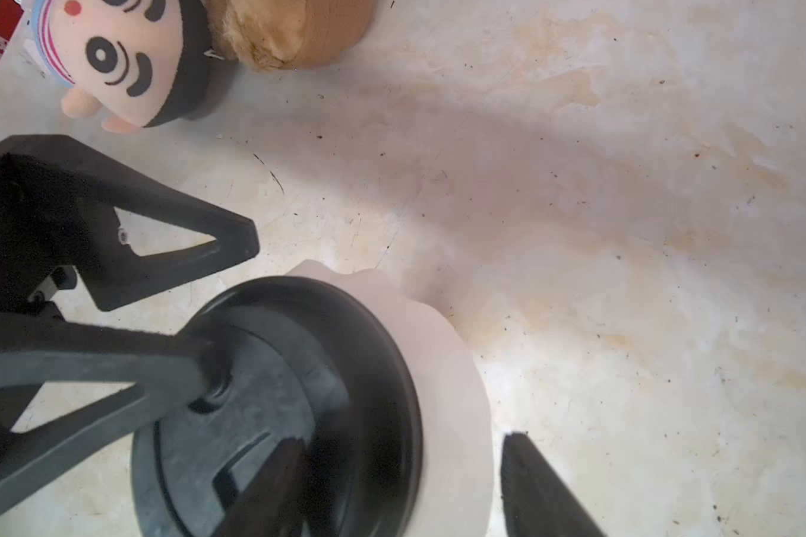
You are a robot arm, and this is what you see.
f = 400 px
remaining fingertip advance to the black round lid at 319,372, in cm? 1.7
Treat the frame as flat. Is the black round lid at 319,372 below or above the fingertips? above
